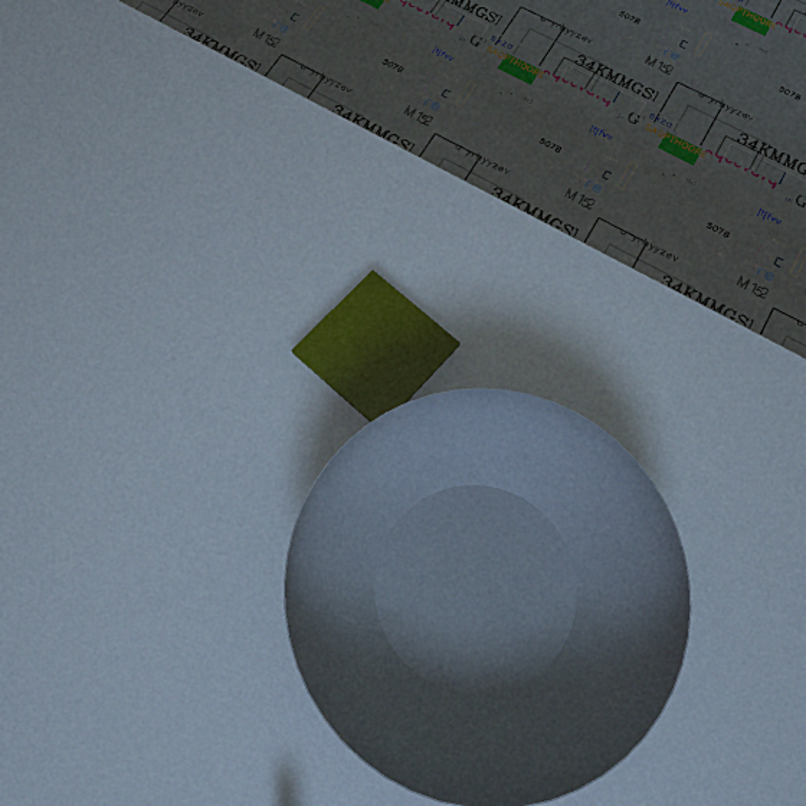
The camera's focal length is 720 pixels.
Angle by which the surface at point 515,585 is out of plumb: 90 degrees
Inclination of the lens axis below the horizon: 74 degrees
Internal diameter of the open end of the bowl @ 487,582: 9.8 inches
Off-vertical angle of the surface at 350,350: 90 degrees
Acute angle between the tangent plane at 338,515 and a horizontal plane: 44 degrees
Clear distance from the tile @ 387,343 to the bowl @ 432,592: 1.2 inches
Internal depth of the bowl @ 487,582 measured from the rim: 2.6 inches
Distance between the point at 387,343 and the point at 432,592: 7.3 inches
